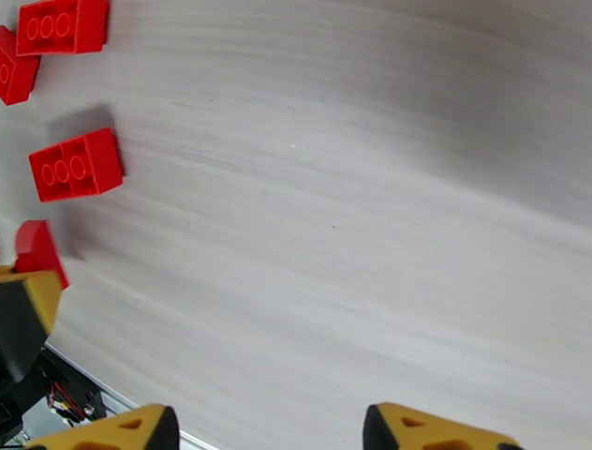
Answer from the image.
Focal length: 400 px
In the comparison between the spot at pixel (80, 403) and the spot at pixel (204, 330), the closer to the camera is the spot at pixel (204, 330).
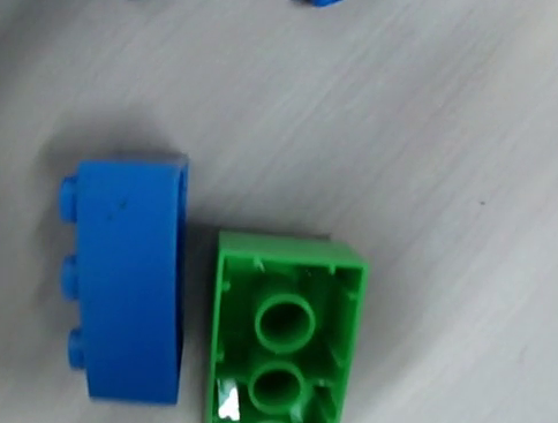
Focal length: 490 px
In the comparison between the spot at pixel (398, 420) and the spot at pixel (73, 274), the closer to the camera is the spot at pixel (73, 274).
